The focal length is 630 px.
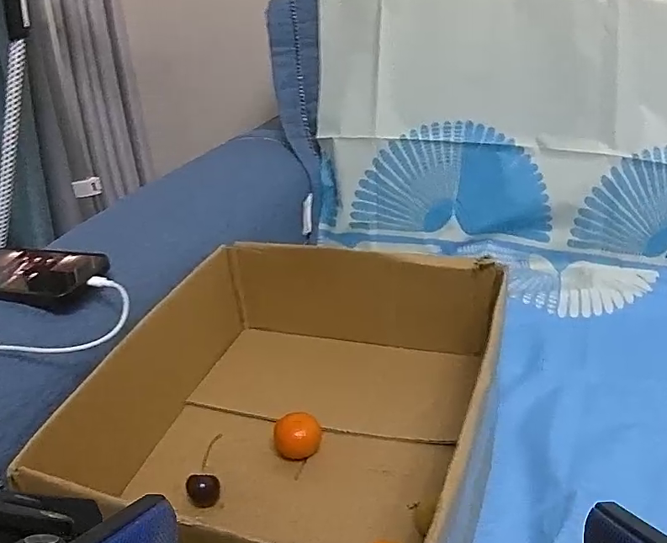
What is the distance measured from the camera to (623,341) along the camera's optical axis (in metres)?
0.611

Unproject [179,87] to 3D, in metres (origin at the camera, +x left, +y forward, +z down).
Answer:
(0.297, 1.159, -0.359)

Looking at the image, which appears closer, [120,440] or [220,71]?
[120,440]

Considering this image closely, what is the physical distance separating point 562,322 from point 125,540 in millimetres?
624

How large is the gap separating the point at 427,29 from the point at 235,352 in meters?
0.472

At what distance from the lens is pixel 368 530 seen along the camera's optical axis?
41.4cm

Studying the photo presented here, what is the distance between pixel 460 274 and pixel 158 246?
29.3 centimetres

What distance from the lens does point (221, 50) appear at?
3.572 ft

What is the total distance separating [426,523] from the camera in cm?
39.1

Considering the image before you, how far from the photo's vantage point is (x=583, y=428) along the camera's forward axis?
1.666 ft

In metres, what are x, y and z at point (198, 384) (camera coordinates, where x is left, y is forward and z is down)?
(0.129, 0.583, 0.104)

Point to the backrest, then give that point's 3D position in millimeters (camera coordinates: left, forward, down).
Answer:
[640,129], at (-370, 696, -185)

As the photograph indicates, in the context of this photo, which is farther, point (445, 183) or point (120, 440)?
point (445, 183)

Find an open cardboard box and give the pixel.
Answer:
(472, 398)

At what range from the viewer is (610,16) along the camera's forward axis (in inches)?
26.64

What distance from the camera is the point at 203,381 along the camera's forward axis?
23.17 inches

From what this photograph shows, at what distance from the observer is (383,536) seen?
406mm

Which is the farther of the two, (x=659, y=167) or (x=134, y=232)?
(x=659, y=167)

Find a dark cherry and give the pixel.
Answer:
(203,488)

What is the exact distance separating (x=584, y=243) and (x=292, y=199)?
0.376 m
